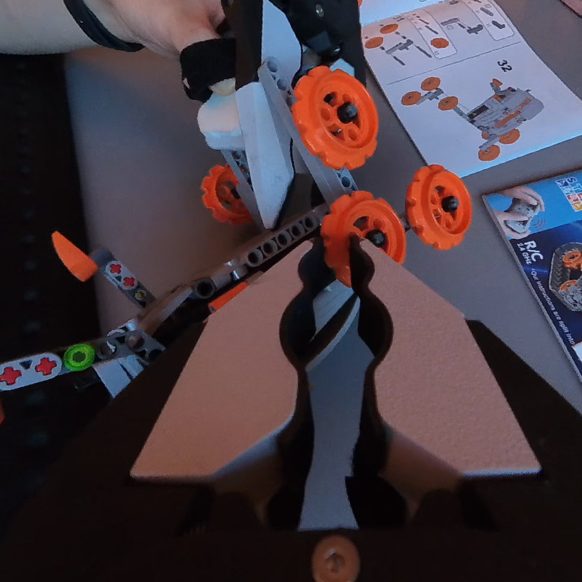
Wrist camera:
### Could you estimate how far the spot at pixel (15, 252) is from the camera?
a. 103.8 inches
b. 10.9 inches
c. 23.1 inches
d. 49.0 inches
b

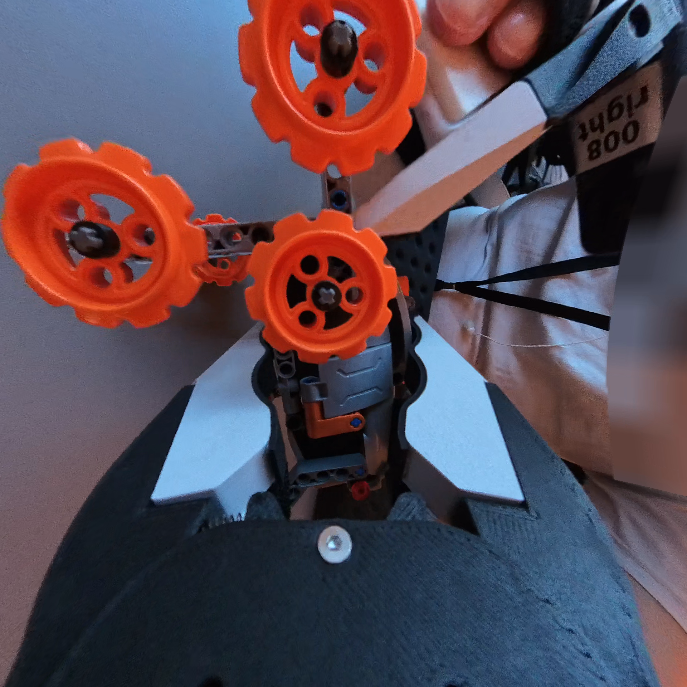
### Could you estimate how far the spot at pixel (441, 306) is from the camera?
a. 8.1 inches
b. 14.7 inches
b

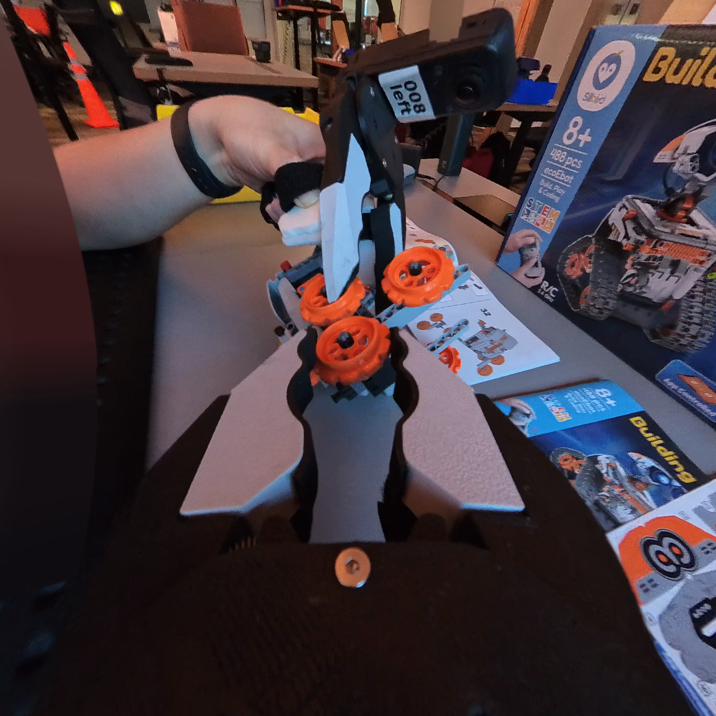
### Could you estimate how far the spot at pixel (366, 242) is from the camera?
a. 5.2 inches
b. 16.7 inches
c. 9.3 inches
c

